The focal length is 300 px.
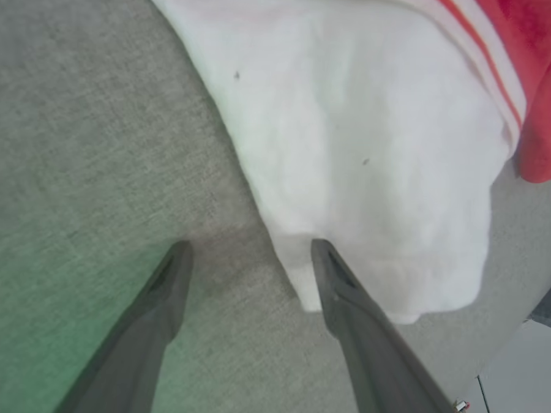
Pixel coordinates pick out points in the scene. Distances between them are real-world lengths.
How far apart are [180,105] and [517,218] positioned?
8.77 inches

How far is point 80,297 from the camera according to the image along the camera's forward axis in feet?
0.316

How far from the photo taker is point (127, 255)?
0.101 m

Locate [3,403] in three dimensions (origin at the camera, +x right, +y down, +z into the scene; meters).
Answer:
(-0.089, 0.065, 0.090)

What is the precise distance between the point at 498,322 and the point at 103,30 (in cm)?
28.0

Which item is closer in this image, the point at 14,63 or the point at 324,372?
the point at 14,63

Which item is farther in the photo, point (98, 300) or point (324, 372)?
point (324, 372)

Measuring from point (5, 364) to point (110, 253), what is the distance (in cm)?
4.8

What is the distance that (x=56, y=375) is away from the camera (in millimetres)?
96

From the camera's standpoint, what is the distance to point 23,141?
0.086 metres

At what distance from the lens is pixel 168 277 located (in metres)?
0.086

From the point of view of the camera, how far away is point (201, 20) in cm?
9.1

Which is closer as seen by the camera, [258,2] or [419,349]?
[258,2]

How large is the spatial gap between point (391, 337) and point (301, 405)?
4.06 inches

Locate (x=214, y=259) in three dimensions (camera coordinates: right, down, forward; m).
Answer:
(-0.023, 0.020, 0.114)

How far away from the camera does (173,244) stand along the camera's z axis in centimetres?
10.5

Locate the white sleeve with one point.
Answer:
(356, 140)

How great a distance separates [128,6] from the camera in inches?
3.70
